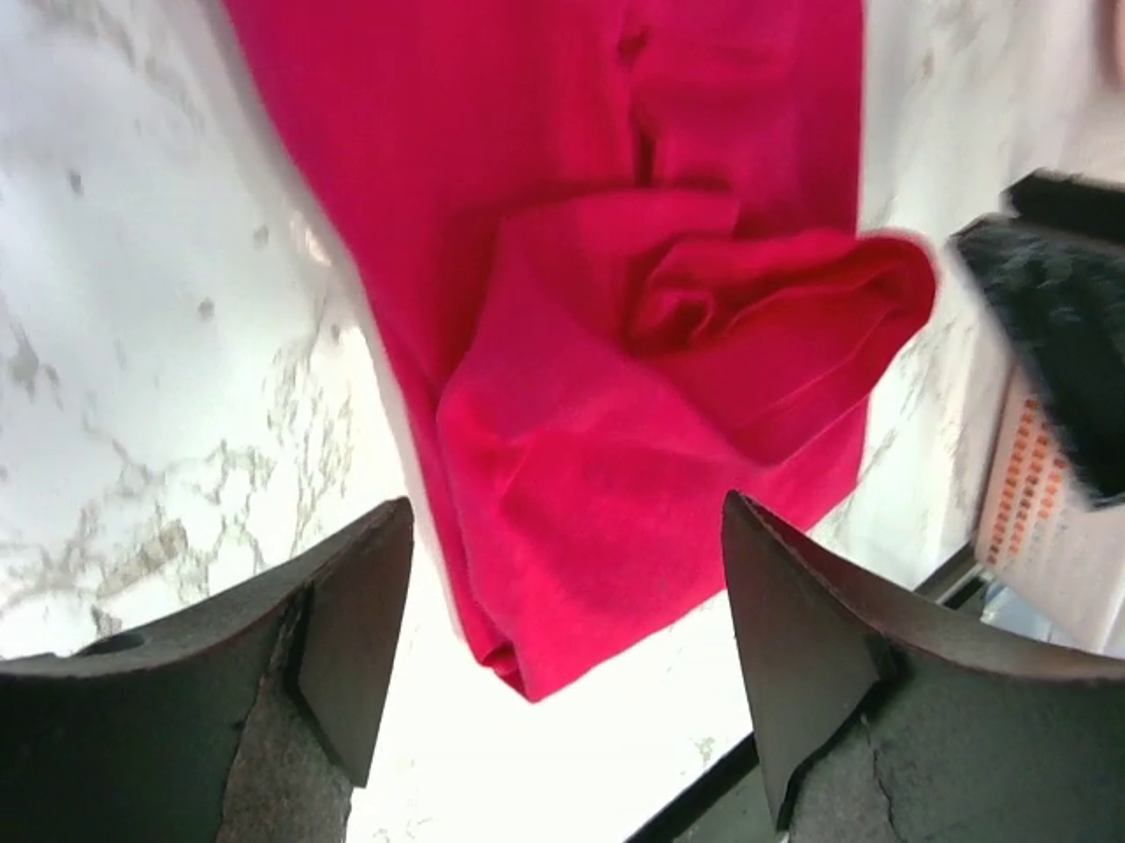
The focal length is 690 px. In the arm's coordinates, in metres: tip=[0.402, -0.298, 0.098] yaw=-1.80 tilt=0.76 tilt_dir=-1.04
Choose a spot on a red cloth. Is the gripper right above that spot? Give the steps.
Red cloth: at (587, 201)
Where the gripper would land: (442, 423)
Gap right in the picture: about 0.052 m
Gap up in the picture: about 0.059 m
Picture right, in the arm's axes = (cos(yaw), sin(yaw)) = (cos(-1.80), sin(-1.80)) = (-0.227, -0.974)
Picture up, in the arm's axes = (-sin(yaw), cos(yaw)) = (0.974, -0.227)
Move = gap right * picture right + gap up * picture up = 0.052 * (-0.227, -0.974) + 0.059 * (0.974, -0.227) = (0.046, -0.064) m
Target = tip + move = (0.402, -0.298) + (0.046, -0.064) = (0.448, -0.362) m
Length of the move = sqrt(0.046^2 + (-0.064)^2) = 0.079 m
Lined up (within 0.02 m)? 0.079 >= 0.02, so no
